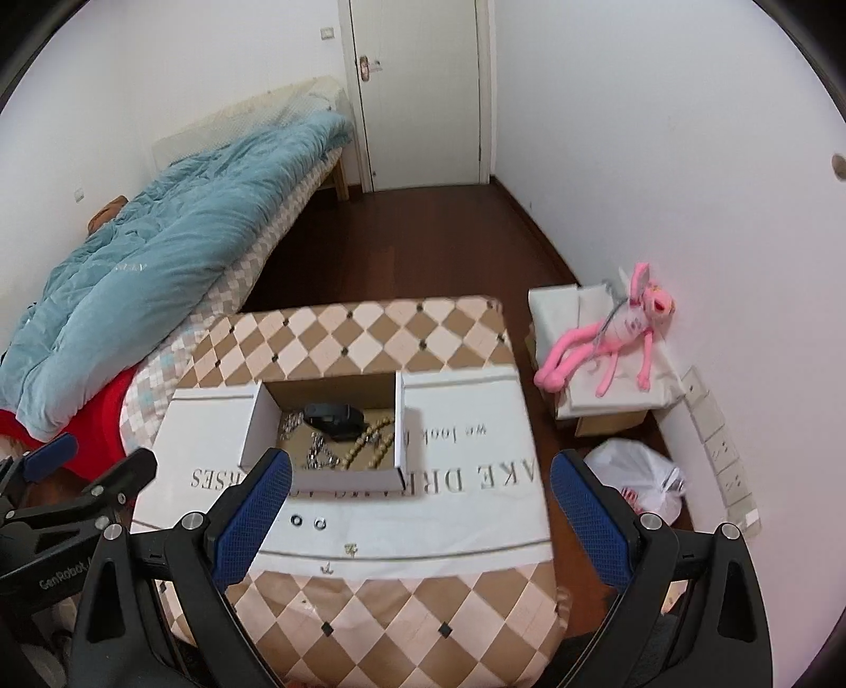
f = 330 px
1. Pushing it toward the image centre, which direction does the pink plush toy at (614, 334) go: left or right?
left
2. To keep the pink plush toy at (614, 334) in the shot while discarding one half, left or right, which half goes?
left
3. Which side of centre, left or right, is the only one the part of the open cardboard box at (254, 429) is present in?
left
